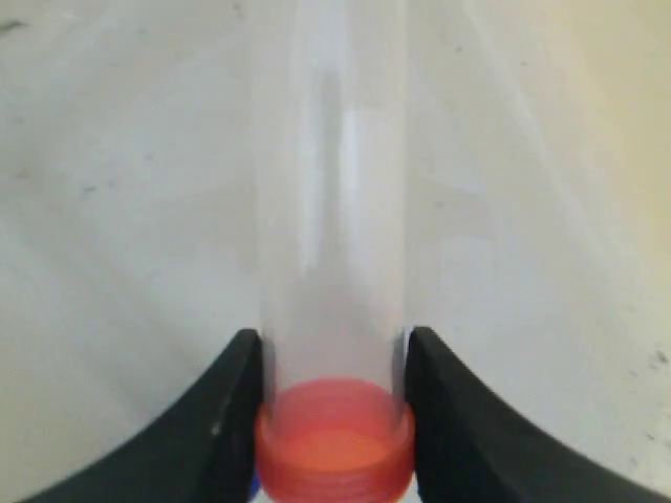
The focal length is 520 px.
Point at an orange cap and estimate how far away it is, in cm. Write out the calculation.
Position in the image: (333, 452)
Edges: (256, 440), (413, 440)
Size in the image = 413 - 256 = 157 px
Real size: about 2.9 cm
Depth = focal length * real size / size in the image = 520 * 2.9 / 157 = 9.6 cm
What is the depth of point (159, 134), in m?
0.130
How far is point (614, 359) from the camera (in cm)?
15.2
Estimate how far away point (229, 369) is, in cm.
9.5
